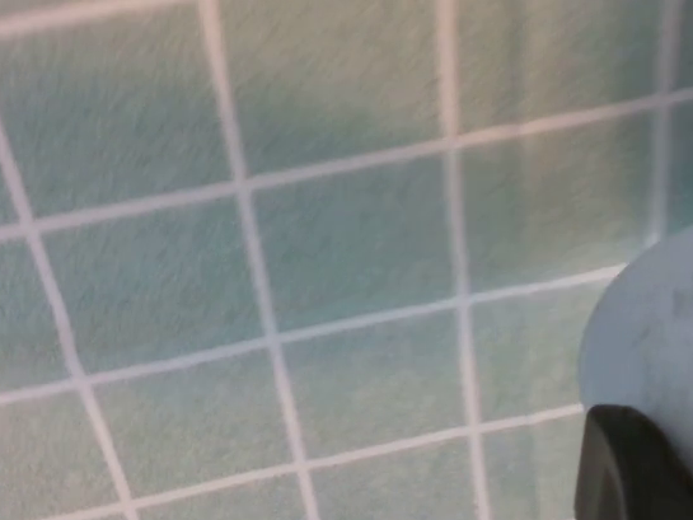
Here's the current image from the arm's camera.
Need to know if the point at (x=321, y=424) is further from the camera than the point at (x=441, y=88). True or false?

True

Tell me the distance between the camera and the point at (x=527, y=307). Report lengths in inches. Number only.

8.7

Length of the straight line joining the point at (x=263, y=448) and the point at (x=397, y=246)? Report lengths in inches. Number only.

3.0

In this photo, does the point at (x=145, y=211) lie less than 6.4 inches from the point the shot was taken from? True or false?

False

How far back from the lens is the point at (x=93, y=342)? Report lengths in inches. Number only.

8.6

